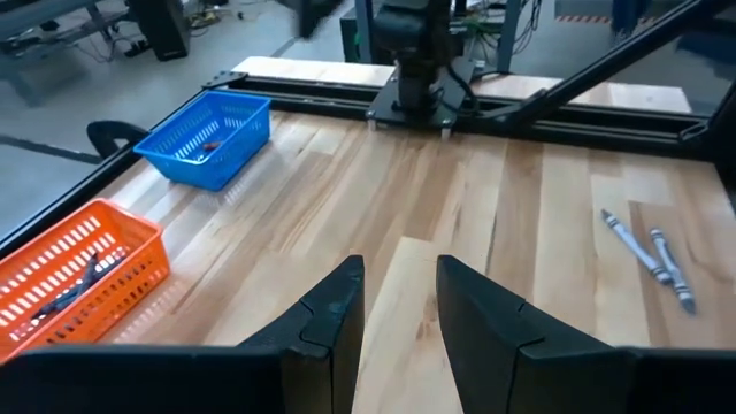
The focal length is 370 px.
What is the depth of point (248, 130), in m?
0.490
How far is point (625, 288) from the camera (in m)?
0.325
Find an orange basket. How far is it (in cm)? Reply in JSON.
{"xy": [41, 269], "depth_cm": 35.8}
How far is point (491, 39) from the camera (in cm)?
244.6
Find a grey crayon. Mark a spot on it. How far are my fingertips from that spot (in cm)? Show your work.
Where the fingertips would meet: at (404, 275), depth ≈ 11.0 cm
Grey crayon: at (656, 269), depth ≈ 33.2 cm
Ahead = object depth − fingertip depth = 33.2 − 11.0 = 22.2 cm
Right of the fingertips ≈ 24.8 cm
Down from the fingertips ≈ 3.5 cm
Straight-line distance = √(ahead² + right² + down²) = √(22.2² + 24.8² + 3.5²) = 33.5 cm
